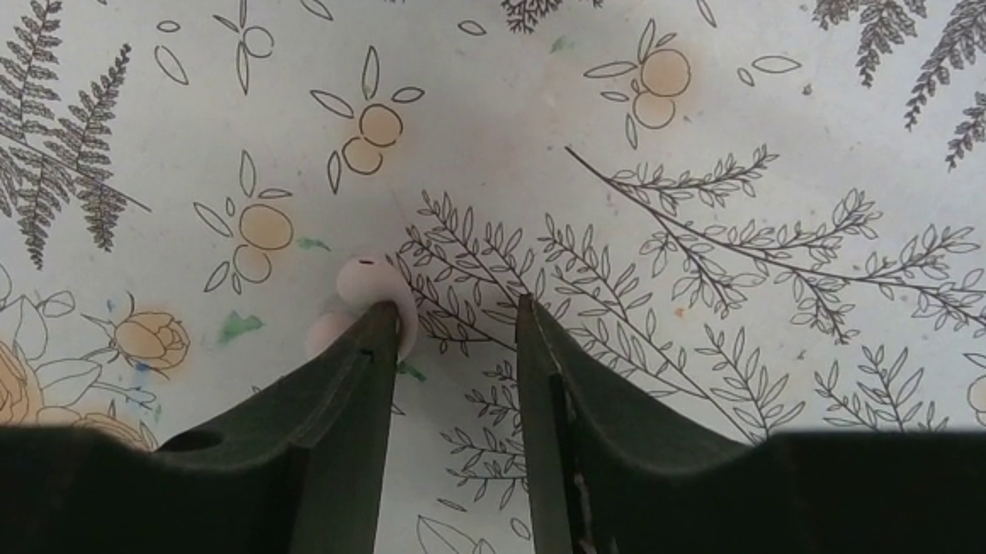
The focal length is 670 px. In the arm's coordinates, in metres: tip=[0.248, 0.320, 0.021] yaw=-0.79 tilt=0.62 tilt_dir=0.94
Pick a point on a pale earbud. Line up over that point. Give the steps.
Pale earbud: at (368, 279)
Where the gripper would land: (458, 306)
Error right in the picture: about -0.022 m
Error up in the picture: about 0.006 m
Picture right, in the arm's axes = (cos(yaw), sin(yaw)) = (cos(-0.79), sin(-0.79)) = (0.704, -0.710)
Picture up, in the arm's axes = (-sin(yaw), cos(yaw)) = (0.710, 0.704)
Move = error right * picture right + error up * picture up = -0.022 * (0.704, -0.710) + 0.006 * (0.710, 0.704) = (-0.011, 0.020) m
Target = tip + move = (0.248, 0.320) + (-0.011, 0.020) = (0.237, 0.340) m
Length of the move = sqrt((-0.011)^2 + 0.020^2) = 0.023 m
Lined up to begin with (within 0.02 m)? 0.023 >= 0.02, so no
